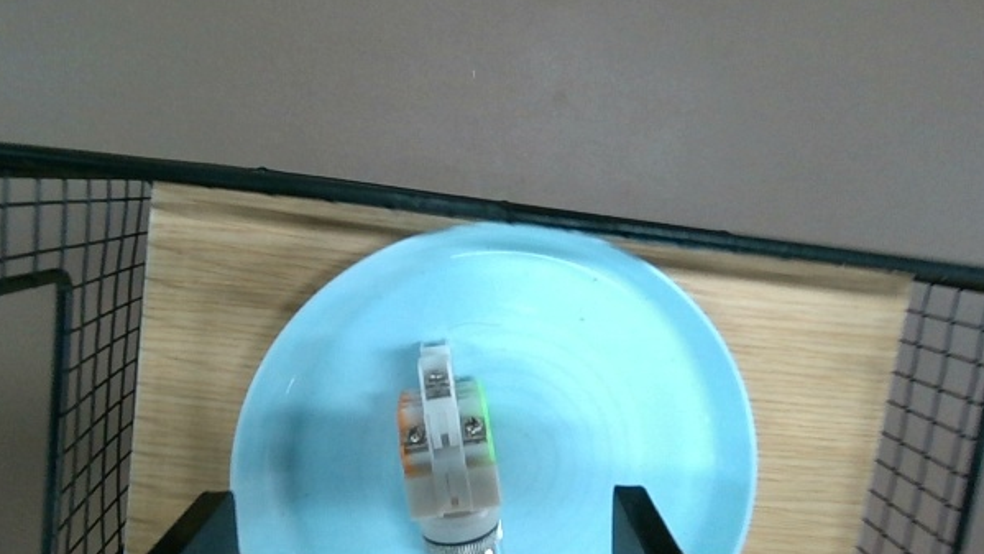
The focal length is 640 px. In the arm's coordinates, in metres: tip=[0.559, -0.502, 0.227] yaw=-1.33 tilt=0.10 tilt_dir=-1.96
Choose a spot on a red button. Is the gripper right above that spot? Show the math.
Red button: pixel (450, 469)
Going straight down, the gripper lands at: (426, 445)
Gap right in the picture ≈ 0.007 m
Gap up in the picture ≈ -0.008 m
Picture right, in the arm's axes = (cos(yaw), sin(yaw)) = (cos(-1.33), sin(-1.33)) = (0.238, -0.971)
Picture up, in the arm's axes = (-sin(yaw), cos(yaw)) = (0.971, 0.238)
Move = gap right * picture right + gap up * picture up = 0.007 * (0.238, -0.971) + (-0.008) * (0.971, 0.238) = (-0.006, -0.009) m
Goal = tip + move = (0.559, -0.502) + (-0.006, -0.009) = (0.553, -0.511) m
Length of the move = sqrt((-0.006)^2 + (-0.009)^2) = 0.011 m
Lined up (within 0.02 m)? 0.011 < 0.02, so yes
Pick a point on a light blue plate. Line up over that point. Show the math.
Light blue plate: pixel (628, 403)
Going straight down, the gripper lands at: (426, 445)
Gap right in the picture ≈ 0.074 m
Gap up in the picture ≈ -0.003 m
Picture right, in the arm's axes = (cos(yaw), sin(yaw)) = (cos(-1.33), sin(-1.33)) = (0.238, -0.971)
Picture up, in the arm's axes = (-sin(yaw), cos(yaw)) = (0.971, 0.238)
Move = gap right * picture right + gap up * picture up = 0.074 * (0.238, -0.971) + (-0.003) * (0.971, 0.238) = (0.015, -0.073) m
Goal = tip + move = (0.559, -0.502) + (0.015, -0.073) = (0.574, -0.575) m
Length of the move = sqrt(0.015^2 + (-0.073)^2) = 0.075 m
Already lined up (within 0.02 m)? 0.075 >= 0.02, so no
